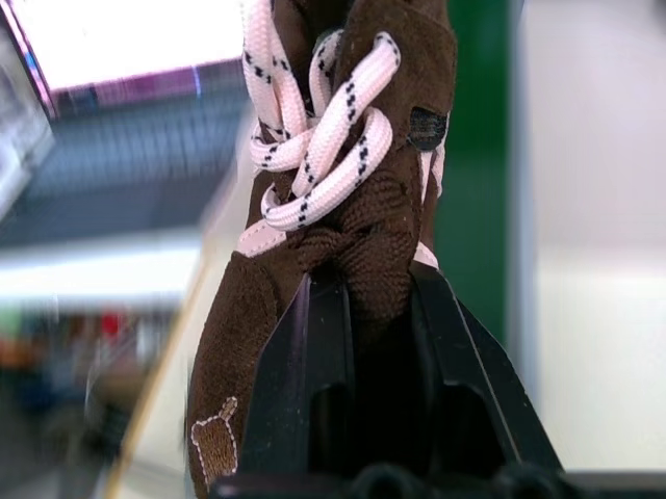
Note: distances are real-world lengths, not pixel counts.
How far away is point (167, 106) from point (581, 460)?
53.1 centimetres

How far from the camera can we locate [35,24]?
0.492 meters

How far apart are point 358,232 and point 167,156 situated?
0.477m

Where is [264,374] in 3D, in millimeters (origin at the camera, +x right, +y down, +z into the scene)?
(-11, 19, 63)

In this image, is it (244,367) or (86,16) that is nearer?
(244,367)

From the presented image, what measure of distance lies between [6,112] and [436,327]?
0.694 meters

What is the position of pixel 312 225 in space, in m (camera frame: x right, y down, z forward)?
(-0.004, -0.005, 0.081)

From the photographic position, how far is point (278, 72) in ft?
0.251

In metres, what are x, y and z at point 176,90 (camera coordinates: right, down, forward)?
(-0.192, -0.196, 0.498)

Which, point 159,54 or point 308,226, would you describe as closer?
point 308,226

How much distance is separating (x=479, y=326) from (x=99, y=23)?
0.585 metres

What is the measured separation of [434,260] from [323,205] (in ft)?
0.116

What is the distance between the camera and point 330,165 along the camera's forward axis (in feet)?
0.242

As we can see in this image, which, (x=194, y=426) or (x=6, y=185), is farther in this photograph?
(x=6, y=185)

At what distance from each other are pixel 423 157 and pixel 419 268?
23mm

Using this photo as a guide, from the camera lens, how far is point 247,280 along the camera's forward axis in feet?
0.328

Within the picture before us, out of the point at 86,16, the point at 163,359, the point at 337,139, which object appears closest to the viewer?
the point at 337,139

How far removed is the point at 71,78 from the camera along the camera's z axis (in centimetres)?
51.1

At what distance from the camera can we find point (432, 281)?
0.250 feet

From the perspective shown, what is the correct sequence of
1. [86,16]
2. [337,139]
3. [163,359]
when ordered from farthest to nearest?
[86,16]
[163,359]
[337,139]

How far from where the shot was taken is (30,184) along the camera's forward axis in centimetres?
51.4

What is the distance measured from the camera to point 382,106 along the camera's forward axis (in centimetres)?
7.6

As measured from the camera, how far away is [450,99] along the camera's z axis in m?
0.087
